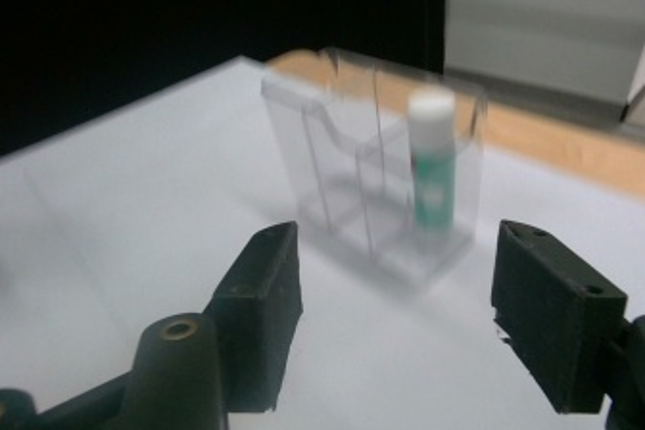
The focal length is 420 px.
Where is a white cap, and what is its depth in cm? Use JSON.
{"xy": [430, 112], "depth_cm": 24.4}
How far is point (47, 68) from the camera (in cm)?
79.8
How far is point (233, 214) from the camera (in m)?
0.32
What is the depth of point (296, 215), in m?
0.31
